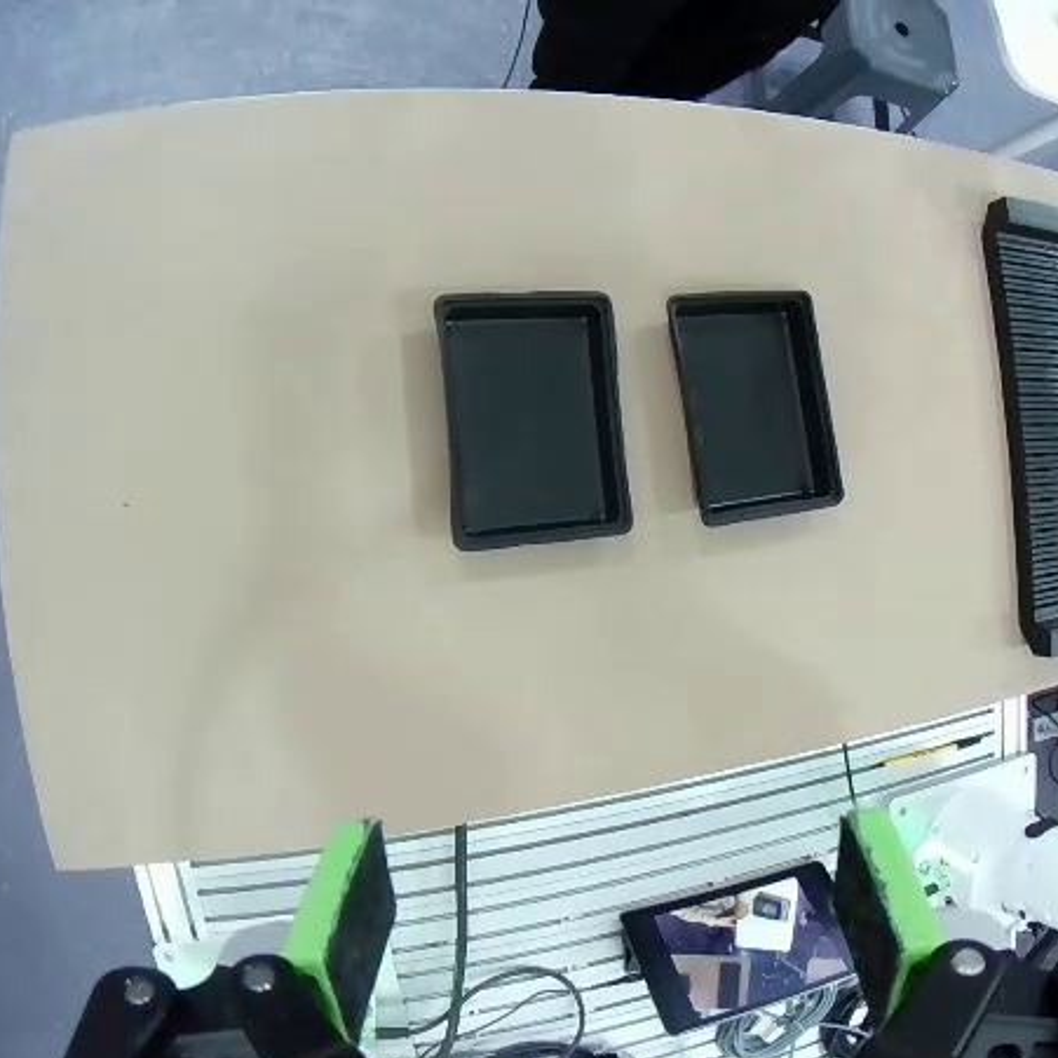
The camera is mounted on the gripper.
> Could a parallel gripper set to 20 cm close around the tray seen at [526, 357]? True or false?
True.
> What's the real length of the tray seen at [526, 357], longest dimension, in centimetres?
It measures roughly 19.0 cm.
